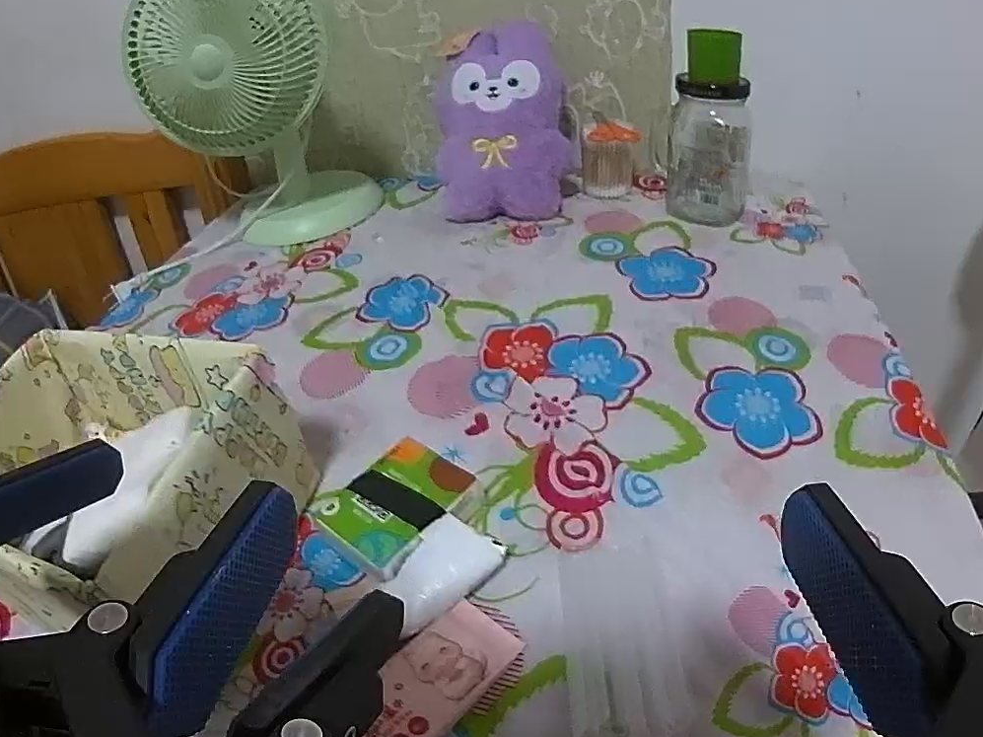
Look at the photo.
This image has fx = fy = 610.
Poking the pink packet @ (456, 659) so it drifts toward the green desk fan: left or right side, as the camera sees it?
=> right
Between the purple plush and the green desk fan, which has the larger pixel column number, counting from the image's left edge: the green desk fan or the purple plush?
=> the purple plush
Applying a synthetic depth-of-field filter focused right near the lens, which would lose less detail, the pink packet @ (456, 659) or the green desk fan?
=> the pink packet
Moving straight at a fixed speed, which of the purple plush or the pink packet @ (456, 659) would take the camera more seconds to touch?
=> the purple plush
